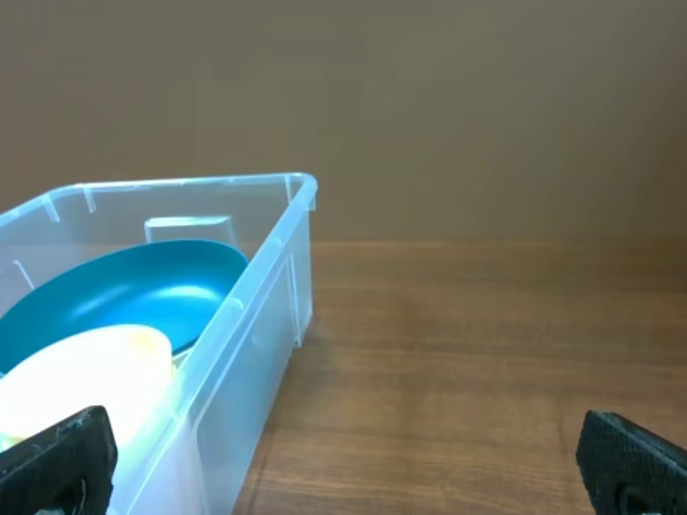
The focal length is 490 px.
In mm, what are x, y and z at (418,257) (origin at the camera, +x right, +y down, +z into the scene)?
(87, 0, 558)

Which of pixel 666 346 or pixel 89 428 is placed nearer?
pixel 89 428

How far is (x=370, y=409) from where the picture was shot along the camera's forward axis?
35.0 centimetres

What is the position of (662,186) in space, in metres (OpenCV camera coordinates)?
(0.366, -0.081, 0.543)

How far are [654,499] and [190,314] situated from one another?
0.410 m

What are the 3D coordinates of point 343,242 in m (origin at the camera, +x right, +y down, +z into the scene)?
(0.001, -0.019, 0.631)

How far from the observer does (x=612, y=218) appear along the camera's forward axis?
0.571 m

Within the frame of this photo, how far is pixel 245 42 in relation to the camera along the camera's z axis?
1.800 ft

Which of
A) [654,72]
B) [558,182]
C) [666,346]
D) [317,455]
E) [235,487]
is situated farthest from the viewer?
[558,182]

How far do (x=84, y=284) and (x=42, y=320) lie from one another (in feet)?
0.171

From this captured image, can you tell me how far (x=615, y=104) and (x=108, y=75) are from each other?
58.8cm

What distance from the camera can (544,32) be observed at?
1.605ft

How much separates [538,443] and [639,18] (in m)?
0.425

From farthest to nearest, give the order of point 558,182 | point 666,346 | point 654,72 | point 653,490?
1. point 558,182
2. point 654,72
3. point 666,346
4. point 653,490

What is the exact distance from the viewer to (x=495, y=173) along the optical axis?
1.875ft

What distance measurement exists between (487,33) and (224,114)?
1.037 feet

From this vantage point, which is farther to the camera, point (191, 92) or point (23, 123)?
point (23, 123)

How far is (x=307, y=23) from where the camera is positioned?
0.526 metres

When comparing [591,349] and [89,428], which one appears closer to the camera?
[89,428]

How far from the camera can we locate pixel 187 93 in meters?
0.592

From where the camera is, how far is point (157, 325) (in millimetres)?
427

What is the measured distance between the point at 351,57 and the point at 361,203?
0.174 metres

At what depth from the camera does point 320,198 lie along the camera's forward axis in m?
0.626
